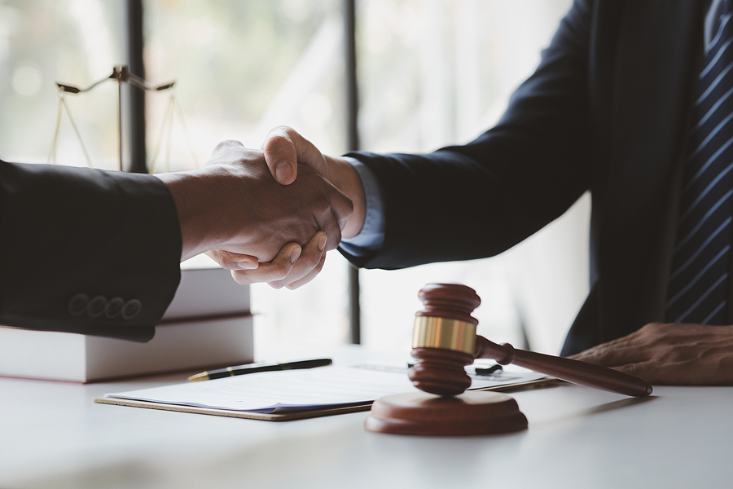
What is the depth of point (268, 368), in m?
1.01
